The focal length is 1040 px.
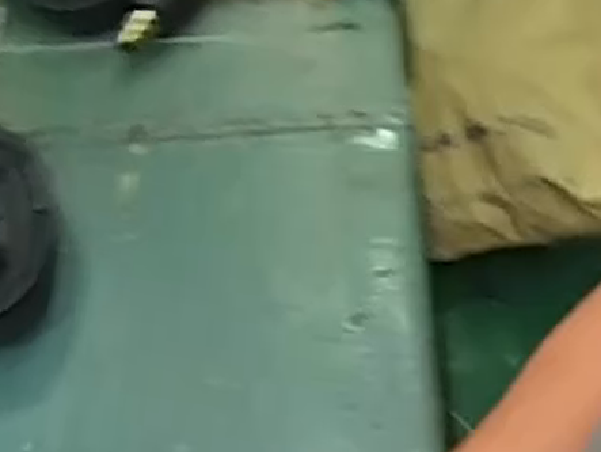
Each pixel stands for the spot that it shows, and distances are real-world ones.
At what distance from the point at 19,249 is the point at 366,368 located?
353 millimetres

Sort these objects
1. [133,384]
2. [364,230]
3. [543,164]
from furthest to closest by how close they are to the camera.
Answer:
[543,164], [364,230], [133,384]

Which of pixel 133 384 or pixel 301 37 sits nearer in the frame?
pixel 133 384

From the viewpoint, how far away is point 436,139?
1.71 meters

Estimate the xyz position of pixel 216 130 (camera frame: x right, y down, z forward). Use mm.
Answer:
(-93, -105, 1145)

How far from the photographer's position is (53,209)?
105.7 cm

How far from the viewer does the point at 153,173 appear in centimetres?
111.4

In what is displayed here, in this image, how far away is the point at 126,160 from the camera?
3.684ft

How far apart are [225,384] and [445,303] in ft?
3.23

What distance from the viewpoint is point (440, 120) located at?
1670 mm

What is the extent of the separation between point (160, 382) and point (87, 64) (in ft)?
1.36

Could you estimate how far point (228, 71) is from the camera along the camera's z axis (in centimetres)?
123.8

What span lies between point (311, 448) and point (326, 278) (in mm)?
174

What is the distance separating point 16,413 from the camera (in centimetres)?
92.6

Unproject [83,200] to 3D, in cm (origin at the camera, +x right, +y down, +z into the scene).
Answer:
(-22.7, -2.7, 108.2)

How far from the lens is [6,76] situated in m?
1.16

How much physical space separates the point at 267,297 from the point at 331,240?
0.10 meters

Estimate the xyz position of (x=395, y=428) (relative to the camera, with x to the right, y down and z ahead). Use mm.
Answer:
(82, 175, 942)

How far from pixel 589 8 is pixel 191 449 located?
1.16 meters

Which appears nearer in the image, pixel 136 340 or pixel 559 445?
pixel 559 445

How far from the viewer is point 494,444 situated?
483mm

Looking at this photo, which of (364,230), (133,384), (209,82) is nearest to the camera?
(133,384)

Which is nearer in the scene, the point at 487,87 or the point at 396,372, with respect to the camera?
the point at 396,372
